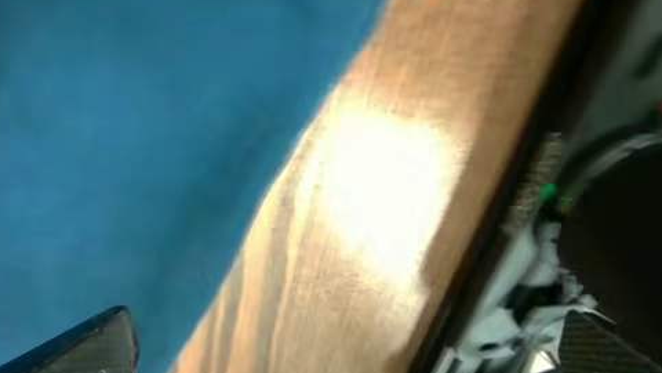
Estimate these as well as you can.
How far left/right must the TCP travel to sit in line with the fabric near column 139, row 42, in centimeters?
Left 6.2 centimetres.
In the wrist-mounted camera's frame, is an up or a down shift needed to point at the fabric near column 139, row 42?
Up.
Along the approach direction, how far must the gripper still advance to reach the fabric near column 139, row 42, in centimeters?
5.7 centimetres.
